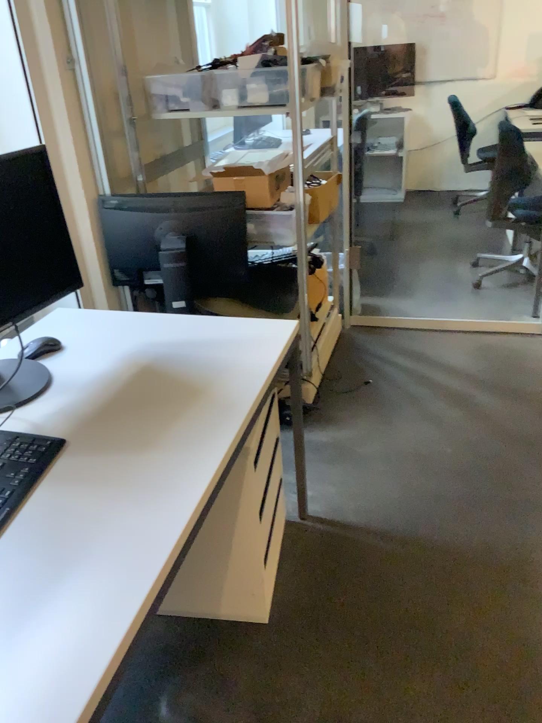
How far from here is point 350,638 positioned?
1624 millimetres

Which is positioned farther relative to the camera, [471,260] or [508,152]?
[471,260]

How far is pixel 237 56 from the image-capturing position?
7.64ft

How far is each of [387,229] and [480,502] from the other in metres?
3.19

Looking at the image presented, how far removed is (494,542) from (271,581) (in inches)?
27.8

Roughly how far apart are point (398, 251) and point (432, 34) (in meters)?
1.88

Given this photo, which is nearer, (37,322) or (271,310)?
(37,322)

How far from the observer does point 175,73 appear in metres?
2.62

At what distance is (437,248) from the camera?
4.43 metres

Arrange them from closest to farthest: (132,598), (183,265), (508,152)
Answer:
(132,598), (183,265), (508,152)

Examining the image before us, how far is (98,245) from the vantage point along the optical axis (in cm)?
236

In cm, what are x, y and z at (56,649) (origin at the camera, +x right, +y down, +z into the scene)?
(-29, 40, 82)

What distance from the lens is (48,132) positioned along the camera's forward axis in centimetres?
212

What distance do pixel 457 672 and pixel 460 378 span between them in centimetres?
150

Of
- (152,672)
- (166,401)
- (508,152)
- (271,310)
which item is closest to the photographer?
(166,401)

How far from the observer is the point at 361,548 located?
190 cm

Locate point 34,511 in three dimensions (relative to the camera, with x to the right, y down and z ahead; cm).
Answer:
(-42, 28, 107)

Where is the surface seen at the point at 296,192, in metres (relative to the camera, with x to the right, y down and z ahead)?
(0.10, -0.64, 2.37)

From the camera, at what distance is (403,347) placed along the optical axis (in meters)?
3.11

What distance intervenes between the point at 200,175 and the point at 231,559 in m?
1.75

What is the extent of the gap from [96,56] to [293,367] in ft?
4.86

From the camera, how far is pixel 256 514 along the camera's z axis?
5.79 feet

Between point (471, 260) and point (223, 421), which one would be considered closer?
point (223, 421)
